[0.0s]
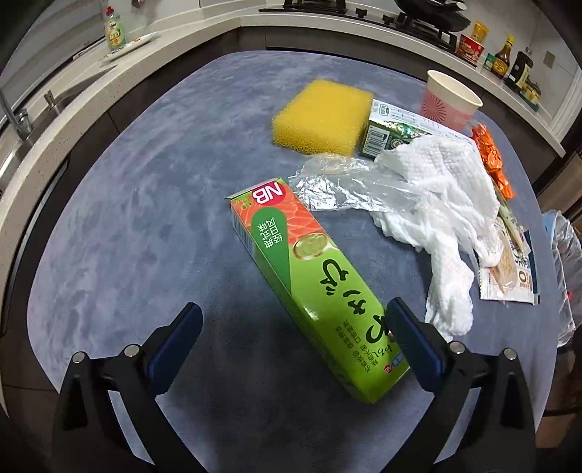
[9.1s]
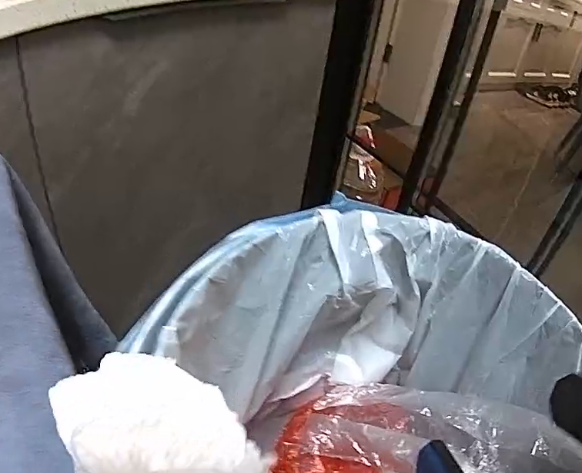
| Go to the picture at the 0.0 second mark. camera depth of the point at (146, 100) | 30.4 centimetres |
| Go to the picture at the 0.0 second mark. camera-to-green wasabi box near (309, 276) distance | 11.8 centimetres |
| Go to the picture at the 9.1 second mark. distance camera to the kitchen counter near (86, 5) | 50.0 centimetres |
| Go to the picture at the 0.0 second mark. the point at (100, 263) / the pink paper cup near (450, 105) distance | 37.1 centimetres |
